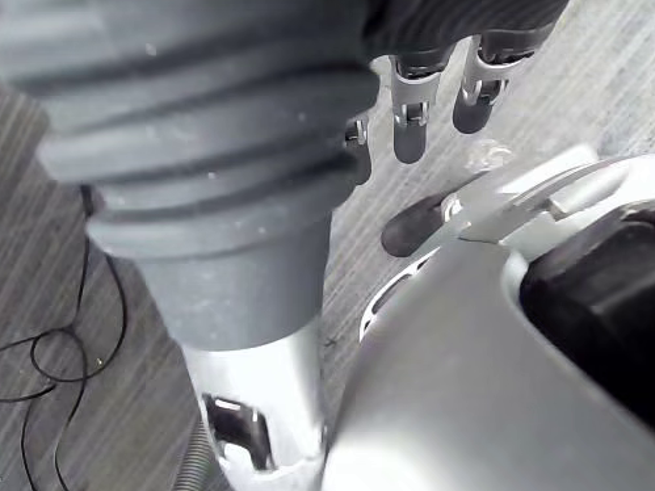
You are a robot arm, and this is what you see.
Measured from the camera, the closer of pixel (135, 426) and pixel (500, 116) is pixel (500, 116).
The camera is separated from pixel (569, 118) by 58 cm.
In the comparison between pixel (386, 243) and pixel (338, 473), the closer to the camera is pixel (338, 473).
